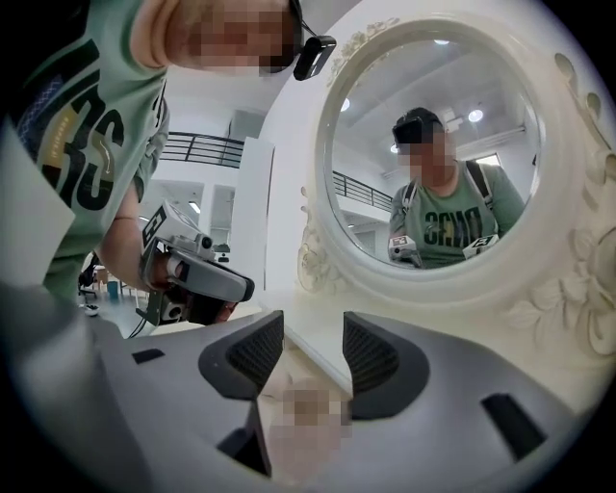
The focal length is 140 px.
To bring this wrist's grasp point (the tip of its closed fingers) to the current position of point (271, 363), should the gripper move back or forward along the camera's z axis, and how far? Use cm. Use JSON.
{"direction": "back", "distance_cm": 3.1}

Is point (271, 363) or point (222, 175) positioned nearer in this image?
point (271, 363)

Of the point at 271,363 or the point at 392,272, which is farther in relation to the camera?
the point at 392,272

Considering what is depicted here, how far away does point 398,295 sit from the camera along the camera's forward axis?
17.0 centimetres

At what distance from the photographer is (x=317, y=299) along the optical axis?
1.162 ft

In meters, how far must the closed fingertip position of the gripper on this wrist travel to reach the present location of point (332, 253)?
0.205

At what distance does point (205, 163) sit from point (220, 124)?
1567 mm

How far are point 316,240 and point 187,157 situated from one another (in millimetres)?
3935

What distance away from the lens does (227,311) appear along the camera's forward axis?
0.171 metres

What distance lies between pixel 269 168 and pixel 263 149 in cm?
19.0

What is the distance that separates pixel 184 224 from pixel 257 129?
4.796 metres

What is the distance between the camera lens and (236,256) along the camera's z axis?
36.73 inches

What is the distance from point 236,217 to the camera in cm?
94.4

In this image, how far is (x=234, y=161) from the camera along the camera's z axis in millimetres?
2947

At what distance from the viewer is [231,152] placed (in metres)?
2.909

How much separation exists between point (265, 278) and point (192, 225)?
0.905 meters

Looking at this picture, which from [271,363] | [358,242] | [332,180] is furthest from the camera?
[332,180]

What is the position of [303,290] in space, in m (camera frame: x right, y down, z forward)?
(-0.021, 0.135, 0.411)

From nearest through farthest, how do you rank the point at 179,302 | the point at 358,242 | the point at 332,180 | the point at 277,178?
the point at 179,302, the point at 358,242, the point at 332,180, the point at 277,178

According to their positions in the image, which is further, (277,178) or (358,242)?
(277,178)

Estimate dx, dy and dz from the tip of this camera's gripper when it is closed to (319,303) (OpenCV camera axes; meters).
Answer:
(0.027, 0.094, 0.235)

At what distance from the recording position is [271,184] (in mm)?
1041

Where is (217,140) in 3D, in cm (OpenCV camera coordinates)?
(-223.7, -247.6, 269.1)

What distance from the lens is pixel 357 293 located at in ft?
0.800

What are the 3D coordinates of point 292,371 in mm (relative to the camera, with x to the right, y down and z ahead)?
(-35, 237, 219)

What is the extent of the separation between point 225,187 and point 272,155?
225.3 cm

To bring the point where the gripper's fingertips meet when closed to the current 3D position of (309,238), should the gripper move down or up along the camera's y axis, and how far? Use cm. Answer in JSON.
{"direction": "up", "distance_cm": 6.8}
